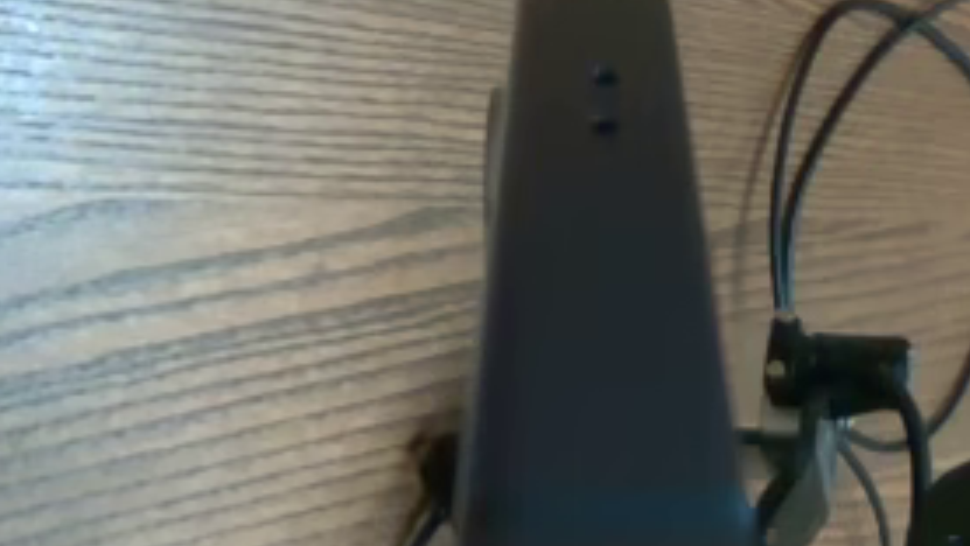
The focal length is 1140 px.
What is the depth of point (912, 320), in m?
0.54
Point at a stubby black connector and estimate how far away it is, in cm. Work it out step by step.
Location: (845, 372)
Edge pixels: (769, 359), (907, 382)
Size in the image = √((907 − 769)² + (382 − 359)²) = 140 px
Physical size ≈ 4.1 cm
Depth = focal length × physical size ÷ size in the image = 1140 × 4.1 ÷ 140 = 33.4 cm
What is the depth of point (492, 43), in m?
0.36
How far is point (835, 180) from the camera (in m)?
0.49
